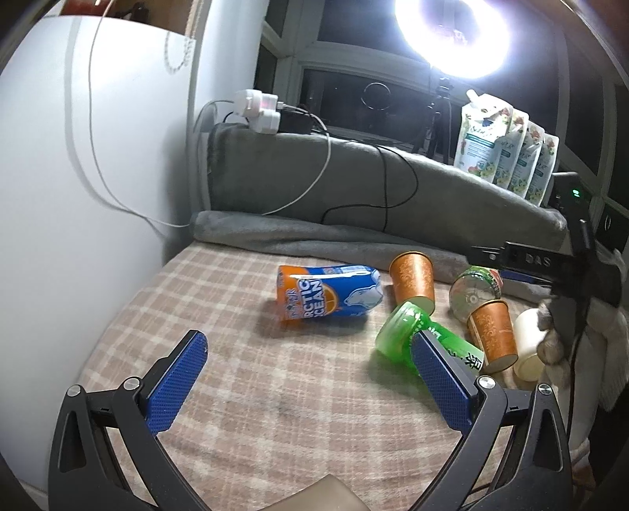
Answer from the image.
### how far past the spot at (208,385) is the spot at (471,274), depth-wise
Round it.
4 in.

### For this image, is the spot at (256,188) less than 7 in away from the camera?
No.

### Camera-to-green bottle range? Round it.
9 in.

